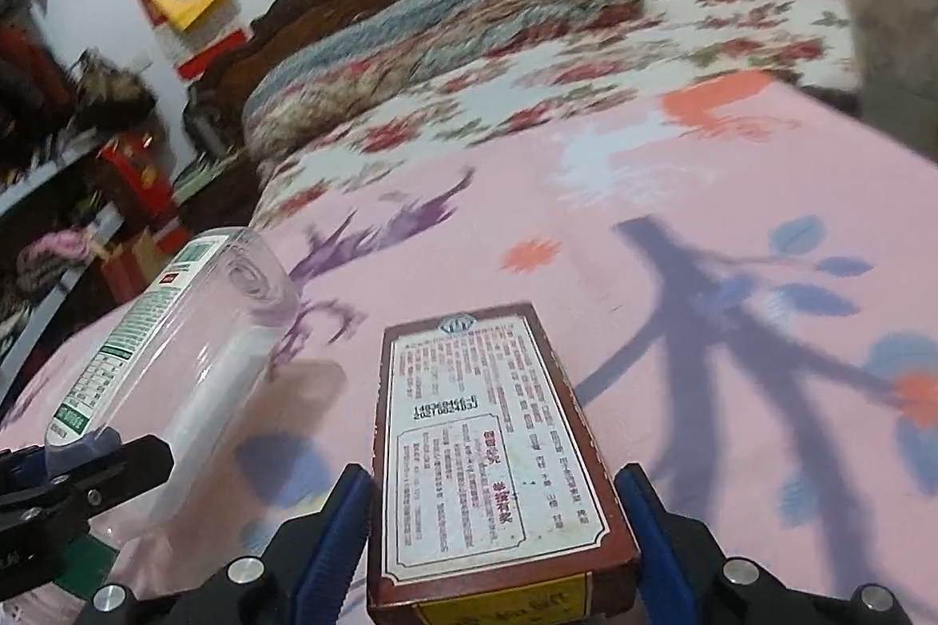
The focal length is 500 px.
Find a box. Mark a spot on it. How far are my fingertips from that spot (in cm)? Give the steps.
Where the fingertips would meet: at (494, 496), depth ≈ 12.9 cm
Box: at (498, 528), depth ≈ 9.5 cm
Forward = object depth - fingertip depth = 9.5 - 12.9 = -3.4 cm
Right of the fingertips ≈ 0.1 cm
Down from the fingertips ≈ -0.3 cm
Total distance = √(forward² + right² + down²) = √((-3.4)² + 0.1² + (-0.3)²) = 3.4 cm
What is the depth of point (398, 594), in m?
0.084
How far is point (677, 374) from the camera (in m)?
0.183
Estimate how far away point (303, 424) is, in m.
0.233
